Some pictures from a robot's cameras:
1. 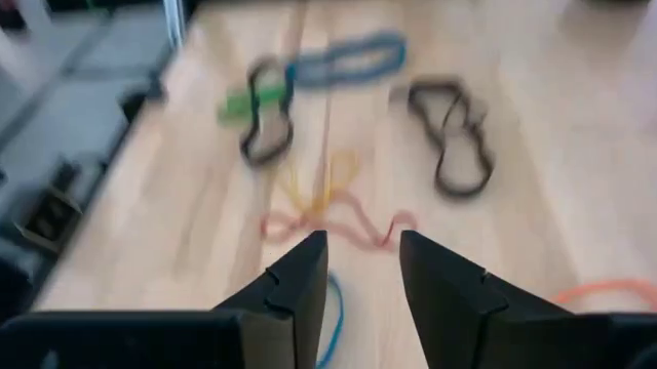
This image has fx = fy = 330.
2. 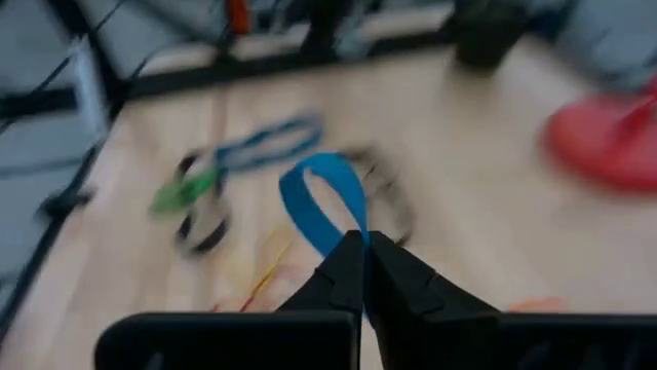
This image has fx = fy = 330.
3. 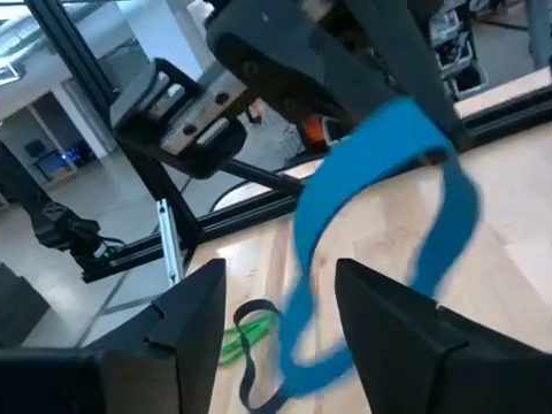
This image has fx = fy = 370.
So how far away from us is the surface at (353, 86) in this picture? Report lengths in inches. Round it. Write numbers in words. four inches
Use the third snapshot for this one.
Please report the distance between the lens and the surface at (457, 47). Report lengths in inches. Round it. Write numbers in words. seventy-two inches
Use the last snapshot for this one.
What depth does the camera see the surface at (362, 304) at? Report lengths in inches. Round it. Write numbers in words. three inches
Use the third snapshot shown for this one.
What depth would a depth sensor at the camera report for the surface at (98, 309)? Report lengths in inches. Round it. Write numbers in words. ninety-nine inches
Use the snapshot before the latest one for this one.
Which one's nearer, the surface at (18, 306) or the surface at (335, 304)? the surface at (335, 304)
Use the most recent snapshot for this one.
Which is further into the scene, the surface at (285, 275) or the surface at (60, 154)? the surface at (60, 154)
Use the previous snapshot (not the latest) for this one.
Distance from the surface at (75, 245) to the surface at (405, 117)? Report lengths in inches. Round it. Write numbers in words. seventeen inches
